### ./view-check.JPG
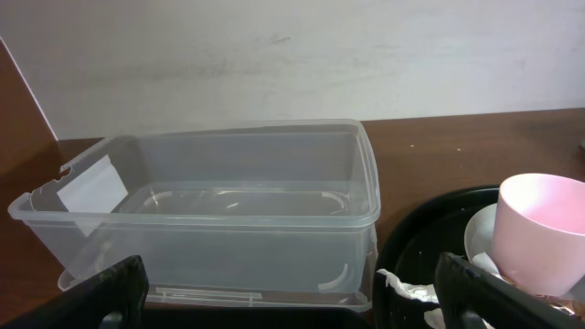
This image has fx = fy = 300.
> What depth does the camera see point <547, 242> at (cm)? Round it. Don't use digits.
Twenty-one centimetres
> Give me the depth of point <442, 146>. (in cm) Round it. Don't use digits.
Fifty centimetres
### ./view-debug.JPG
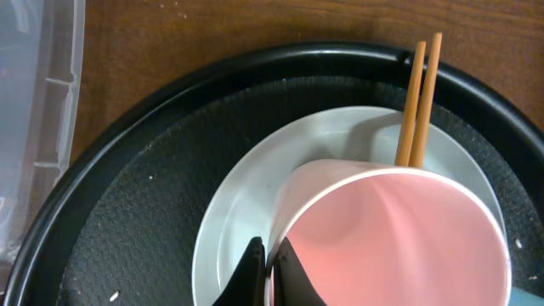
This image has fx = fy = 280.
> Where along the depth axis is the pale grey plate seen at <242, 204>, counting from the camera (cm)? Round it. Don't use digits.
Seventeen centimetres
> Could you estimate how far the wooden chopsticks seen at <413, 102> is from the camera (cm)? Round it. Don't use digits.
Fifteen centimetres
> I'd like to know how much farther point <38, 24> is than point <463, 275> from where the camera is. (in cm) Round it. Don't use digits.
Four centimetres
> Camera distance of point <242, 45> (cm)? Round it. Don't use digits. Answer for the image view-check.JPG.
Fifty-six centimetres
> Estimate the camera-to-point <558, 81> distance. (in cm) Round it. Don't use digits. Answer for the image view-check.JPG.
Fifty-seven centimetres
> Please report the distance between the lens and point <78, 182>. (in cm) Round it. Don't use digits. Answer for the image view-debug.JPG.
Fifteen centimetres
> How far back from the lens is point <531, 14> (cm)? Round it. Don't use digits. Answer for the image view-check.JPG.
Fifty-two centimetres
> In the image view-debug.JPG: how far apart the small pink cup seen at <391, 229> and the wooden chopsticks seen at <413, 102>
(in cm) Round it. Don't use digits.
Seven centimetres
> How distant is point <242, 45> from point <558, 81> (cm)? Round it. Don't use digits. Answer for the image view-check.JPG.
Sixty-two centimetres
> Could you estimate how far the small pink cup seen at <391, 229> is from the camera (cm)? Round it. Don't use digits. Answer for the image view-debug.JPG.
Thirteen centimetres
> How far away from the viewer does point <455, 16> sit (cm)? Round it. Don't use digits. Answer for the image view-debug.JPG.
Nineteen centimetres
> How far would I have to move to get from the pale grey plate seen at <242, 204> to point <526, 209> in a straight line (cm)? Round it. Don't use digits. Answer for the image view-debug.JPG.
Twenty centimetres
